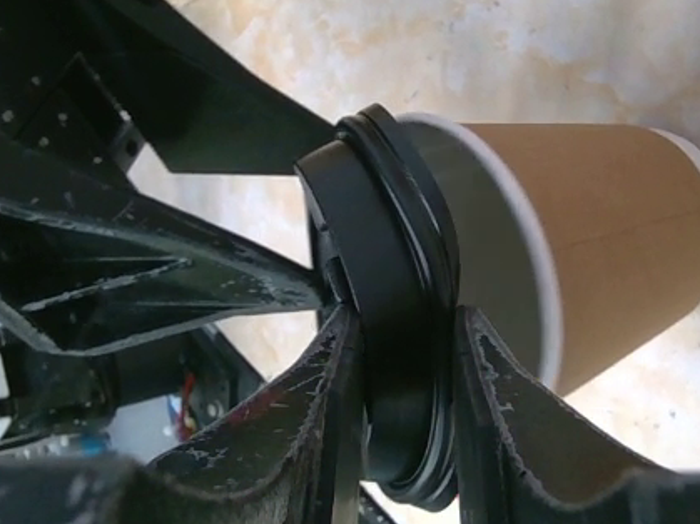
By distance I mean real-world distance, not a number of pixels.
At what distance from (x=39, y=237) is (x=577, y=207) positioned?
137 millimetres

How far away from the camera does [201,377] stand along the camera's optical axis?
604 mm

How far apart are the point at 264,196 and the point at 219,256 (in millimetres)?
296

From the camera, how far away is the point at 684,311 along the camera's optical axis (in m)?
0.201

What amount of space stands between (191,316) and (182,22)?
83 mm

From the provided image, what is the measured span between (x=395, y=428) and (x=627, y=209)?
8.1cm

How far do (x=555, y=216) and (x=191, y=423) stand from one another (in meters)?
0.537

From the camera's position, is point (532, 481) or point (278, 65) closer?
point (532, 481)

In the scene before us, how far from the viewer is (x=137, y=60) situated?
209 mm

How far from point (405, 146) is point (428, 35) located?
7.34 inches

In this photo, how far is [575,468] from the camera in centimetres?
7.1

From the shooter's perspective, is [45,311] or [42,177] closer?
[42,177]

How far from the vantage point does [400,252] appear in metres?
0.138

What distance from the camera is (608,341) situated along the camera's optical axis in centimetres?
17.1

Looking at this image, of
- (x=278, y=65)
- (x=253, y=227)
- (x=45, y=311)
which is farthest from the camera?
(x=253, y=227)

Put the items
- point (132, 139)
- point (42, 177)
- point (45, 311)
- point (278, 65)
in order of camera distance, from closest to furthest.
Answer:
point (42, 177)
point (45, 311)
point (132, 139)
point (278, 65)

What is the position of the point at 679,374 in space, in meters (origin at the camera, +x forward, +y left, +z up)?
(0.232, -0.110, -0.038)

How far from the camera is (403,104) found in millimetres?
336

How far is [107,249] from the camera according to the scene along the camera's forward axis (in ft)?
0.632

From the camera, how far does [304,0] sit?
1.302 feet

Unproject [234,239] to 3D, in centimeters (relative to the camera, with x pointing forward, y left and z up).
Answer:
(18.9, 2.9, 0.6)

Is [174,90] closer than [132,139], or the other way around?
[174,90]

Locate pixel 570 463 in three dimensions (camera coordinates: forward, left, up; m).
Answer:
(0.072, -0.022, -0.020)
